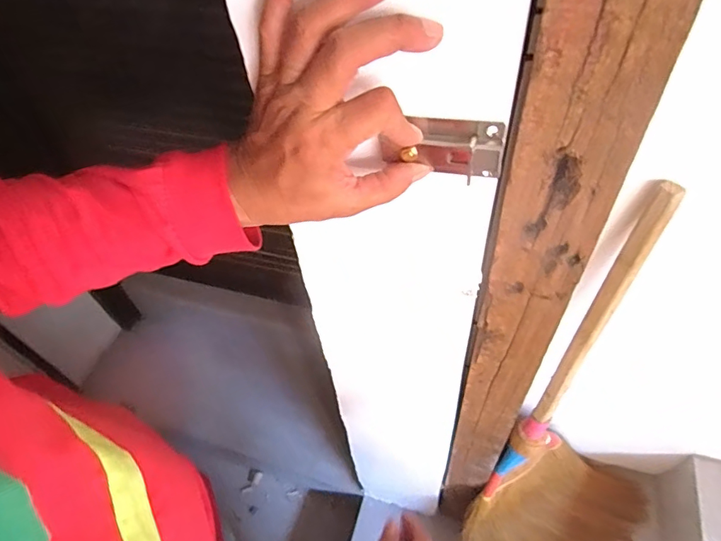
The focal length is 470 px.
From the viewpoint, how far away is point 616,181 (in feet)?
0.99

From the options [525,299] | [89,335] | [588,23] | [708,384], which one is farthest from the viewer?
[89,335]

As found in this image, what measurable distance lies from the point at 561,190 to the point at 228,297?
1174 millimetres

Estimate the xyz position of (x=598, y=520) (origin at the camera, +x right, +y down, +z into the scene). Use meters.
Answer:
(0.497, 0.522, 0.991)

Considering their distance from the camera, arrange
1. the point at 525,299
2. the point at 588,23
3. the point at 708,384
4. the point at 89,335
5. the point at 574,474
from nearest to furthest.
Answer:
the point at 588,23 → the point at 525,299 → the point at 708,384 → the point at 574,474 → the point at 89,335

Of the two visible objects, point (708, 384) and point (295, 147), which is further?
point (708, 384)

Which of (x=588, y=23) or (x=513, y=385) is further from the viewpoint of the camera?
(x=513, y=385)

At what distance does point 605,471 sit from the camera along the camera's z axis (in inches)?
40.10

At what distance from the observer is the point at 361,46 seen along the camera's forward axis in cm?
22.9

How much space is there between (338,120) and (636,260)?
0.42m

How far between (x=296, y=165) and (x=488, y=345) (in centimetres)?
32.4

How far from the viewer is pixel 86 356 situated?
5.049 feet

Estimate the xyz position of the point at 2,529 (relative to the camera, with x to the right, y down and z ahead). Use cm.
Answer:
(-13.2, 9.6, 17.5)

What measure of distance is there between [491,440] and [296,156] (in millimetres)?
580

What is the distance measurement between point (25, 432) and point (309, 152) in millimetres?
203

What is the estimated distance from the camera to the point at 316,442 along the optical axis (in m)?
1.30

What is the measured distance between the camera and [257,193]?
0.29 metres

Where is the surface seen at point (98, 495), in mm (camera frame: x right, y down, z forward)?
(-151, 130, 274)

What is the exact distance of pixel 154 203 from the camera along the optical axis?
0.30 meters

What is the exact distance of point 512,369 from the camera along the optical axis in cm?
52.4

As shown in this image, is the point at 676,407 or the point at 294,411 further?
the point at 294,411

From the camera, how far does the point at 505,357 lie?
50.9cm

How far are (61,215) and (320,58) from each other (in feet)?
0.68
